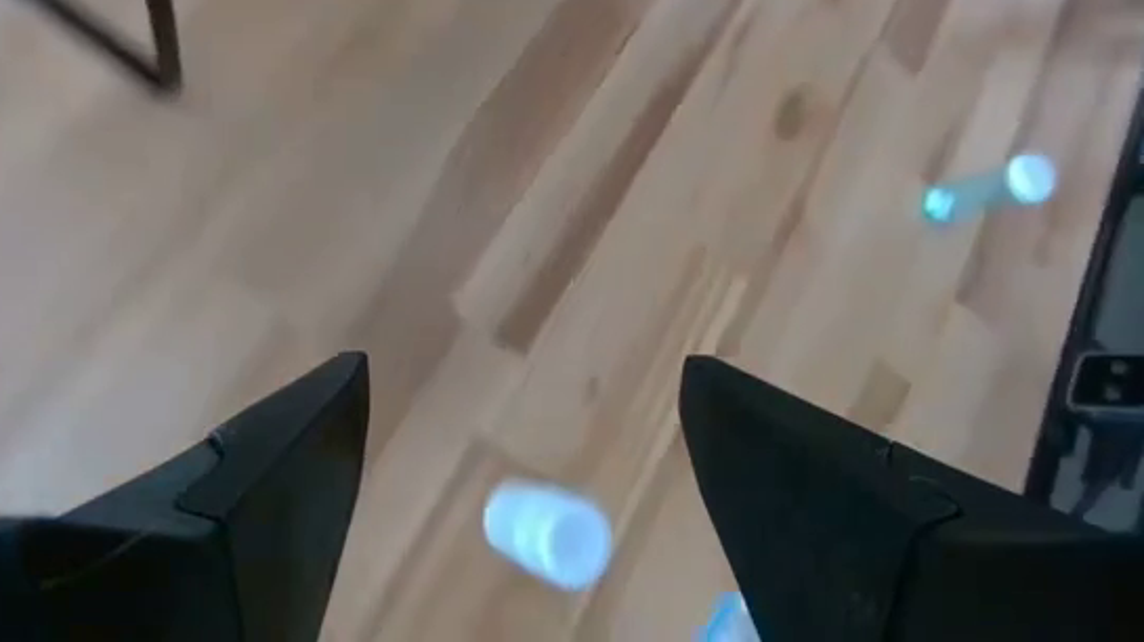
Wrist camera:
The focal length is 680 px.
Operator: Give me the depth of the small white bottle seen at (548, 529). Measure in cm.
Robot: ~26.4 centimetres.
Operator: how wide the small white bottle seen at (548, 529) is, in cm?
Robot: ~3.4 centimetres.
